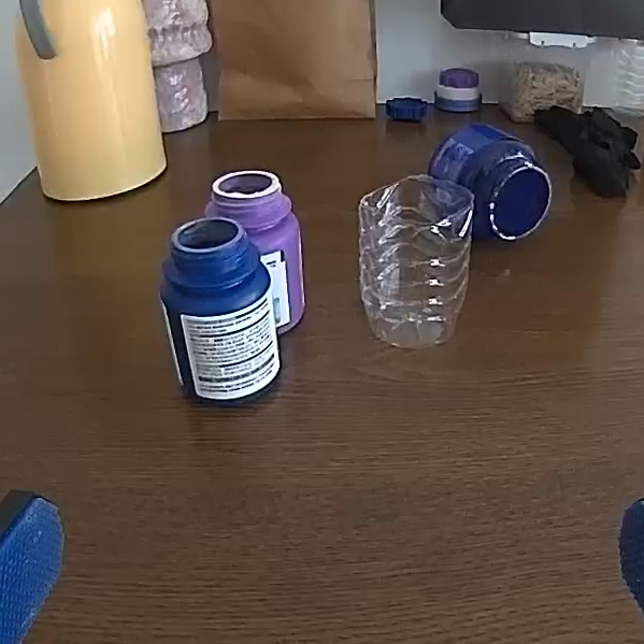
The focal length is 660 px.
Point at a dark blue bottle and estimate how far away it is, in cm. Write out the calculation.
Position in the image: (220, 326)
Opposite edges: (203, 216), (234, 404)
Apparent span = √((234 − 203)² + (404 − 216)²) = 191 px
True span ≈ 10.8 cm
Distance from the camera = focal length × true span / apparent span = 660 × 10.8 / 191 = 37.3 cm
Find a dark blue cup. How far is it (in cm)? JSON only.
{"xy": [495, 183], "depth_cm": 48.8}
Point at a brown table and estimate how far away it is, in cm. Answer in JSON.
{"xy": [452, 482], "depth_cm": 32.9}
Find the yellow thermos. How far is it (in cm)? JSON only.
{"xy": [86, 52], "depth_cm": 55.9}
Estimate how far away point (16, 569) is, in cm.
8.9
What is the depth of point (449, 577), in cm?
28.2
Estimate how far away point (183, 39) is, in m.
0.747
